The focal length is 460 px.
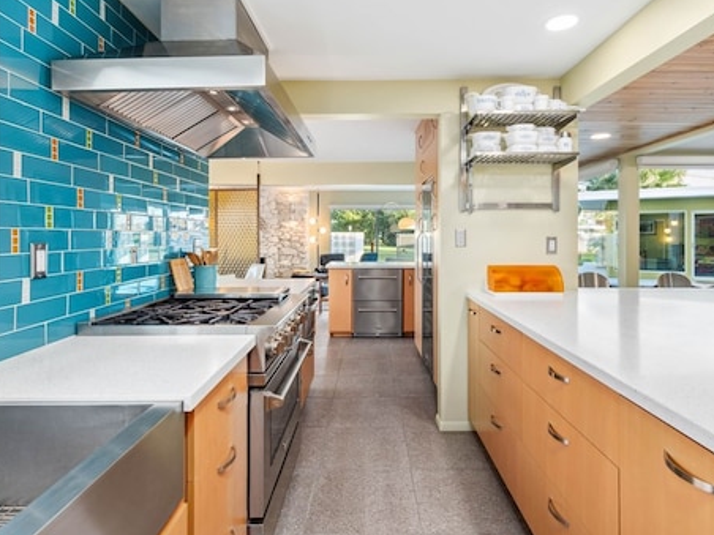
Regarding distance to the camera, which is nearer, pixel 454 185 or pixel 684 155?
pixel 454 185

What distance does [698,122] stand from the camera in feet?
12.2

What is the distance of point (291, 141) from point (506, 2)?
1199 mm

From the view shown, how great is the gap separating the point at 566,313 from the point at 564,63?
1.62 meters

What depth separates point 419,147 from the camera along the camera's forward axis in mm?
4338

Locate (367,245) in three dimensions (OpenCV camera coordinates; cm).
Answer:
(24, -49, 1013)

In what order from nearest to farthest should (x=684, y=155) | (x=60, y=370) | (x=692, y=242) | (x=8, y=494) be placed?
(x=8, y=494) < (x=60, y=370) < (x=684, y=155) < (x=692, y=242)

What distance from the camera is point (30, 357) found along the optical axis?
55.6 inches

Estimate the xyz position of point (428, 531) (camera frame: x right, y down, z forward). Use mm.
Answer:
(307, 1115, 1923)

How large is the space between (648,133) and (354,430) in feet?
12.0

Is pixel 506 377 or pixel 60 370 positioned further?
pixel 506 377

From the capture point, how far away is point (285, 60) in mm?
2700

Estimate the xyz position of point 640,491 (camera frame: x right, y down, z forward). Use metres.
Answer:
(0.65, 0.51, 1.02)

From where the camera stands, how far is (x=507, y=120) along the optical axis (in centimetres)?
275

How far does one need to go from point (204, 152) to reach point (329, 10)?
1100mm

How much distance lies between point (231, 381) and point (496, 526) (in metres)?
1.35

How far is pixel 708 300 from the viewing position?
7.78ft

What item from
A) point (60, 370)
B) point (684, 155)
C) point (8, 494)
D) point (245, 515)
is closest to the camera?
point (8, 494)

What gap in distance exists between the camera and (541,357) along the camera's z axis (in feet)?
5.37

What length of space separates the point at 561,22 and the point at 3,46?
2266mm

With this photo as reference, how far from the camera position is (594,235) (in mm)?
7044

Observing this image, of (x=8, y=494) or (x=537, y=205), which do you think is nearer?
(x=8, y=494)

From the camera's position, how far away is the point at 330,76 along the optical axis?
2.95m
